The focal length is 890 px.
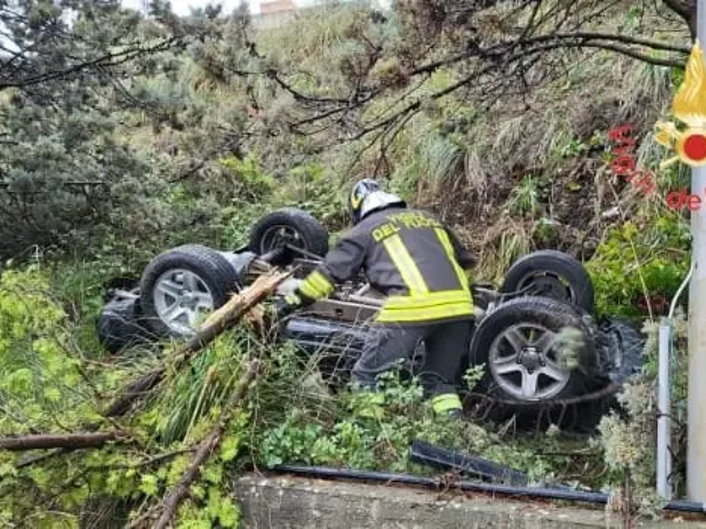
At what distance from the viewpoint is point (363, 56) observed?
5320 millimetres

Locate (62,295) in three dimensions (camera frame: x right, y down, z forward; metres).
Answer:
(-2.40, 0.26, 7.35)

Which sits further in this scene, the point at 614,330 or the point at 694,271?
the point at 614,330

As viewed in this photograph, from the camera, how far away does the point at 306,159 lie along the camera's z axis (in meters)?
5.94

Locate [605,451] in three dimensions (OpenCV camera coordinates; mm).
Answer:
(1092, 807, 3814)

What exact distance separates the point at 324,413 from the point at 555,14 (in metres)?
3.02

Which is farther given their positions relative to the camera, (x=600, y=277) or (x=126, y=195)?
(x=126, y=195)

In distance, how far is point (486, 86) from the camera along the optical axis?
552 centimetres

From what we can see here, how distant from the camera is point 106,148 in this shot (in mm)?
8237

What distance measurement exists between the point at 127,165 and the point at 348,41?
139 inches

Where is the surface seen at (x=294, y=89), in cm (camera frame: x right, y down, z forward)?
(-39, -115, 581)

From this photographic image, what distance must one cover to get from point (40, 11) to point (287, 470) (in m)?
5.16

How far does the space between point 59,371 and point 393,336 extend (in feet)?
6.00

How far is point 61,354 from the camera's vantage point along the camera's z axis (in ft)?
13.1

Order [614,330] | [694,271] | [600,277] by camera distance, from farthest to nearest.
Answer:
[600,277] → [614,330] → [694,271]

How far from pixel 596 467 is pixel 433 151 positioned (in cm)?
538

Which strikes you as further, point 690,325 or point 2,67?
point 2,67

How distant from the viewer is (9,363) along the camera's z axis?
15.5ft

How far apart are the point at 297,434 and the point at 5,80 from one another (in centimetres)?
509

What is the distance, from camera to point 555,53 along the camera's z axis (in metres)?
5.81

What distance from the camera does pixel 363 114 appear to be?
612 centimetres

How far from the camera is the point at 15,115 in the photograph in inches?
306

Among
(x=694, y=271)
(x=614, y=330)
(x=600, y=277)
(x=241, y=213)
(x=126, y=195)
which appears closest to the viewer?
(x=694, y=271)
